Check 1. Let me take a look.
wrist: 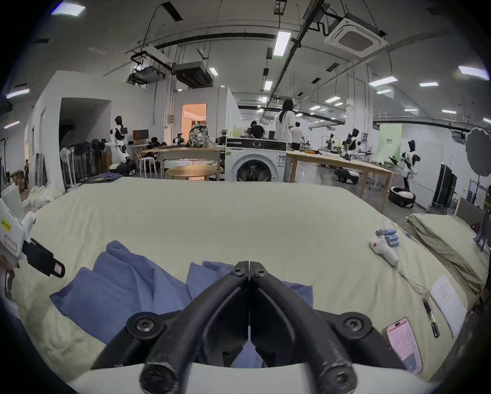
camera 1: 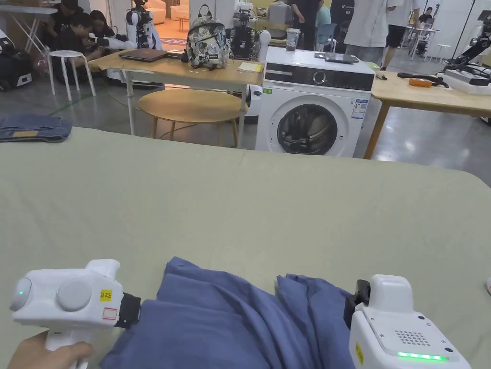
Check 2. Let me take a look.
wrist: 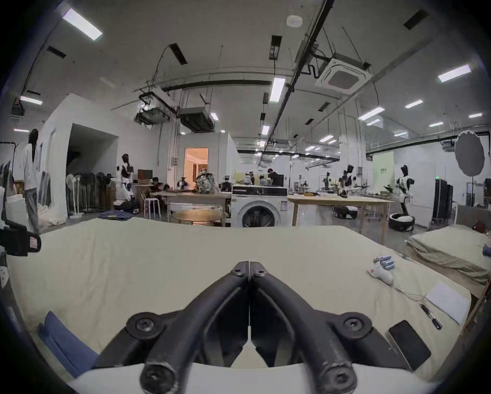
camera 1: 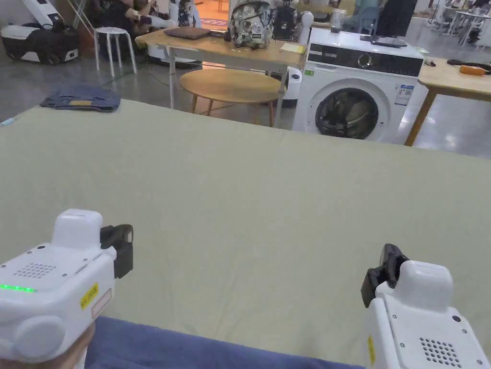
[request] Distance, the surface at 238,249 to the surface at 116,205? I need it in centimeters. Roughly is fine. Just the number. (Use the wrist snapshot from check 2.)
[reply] 382
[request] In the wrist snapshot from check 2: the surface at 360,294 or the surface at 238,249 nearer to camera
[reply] surface at 360,294
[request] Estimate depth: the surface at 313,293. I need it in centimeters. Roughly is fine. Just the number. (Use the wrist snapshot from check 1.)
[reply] 25
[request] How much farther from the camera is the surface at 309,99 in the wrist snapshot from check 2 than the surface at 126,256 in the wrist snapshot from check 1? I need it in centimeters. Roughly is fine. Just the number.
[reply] 568
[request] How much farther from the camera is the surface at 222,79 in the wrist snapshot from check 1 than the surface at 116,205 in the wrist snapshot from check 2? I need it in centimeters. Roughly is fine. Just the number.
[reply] 416
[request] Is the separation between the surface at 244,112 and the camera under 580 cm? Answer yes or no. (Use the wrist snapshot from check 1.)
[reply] No
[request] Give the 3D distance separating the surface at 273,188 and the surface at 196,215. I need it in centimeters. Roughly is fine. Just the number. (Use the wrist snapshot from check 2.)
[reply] 104
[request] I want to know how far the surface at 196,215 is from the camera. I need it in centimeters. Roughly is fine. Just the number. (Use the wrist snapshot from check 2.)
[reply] 188
